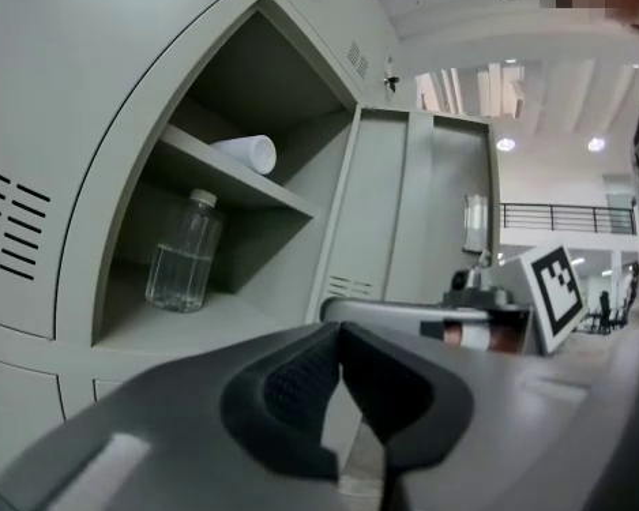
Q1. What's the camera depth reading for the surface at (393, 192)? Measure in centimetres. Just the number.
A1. 29.3

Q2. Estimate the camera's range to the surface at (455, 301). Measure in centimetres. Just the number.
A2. 15.8

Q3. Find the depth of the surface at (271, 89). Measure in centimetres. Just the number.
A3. 32.8

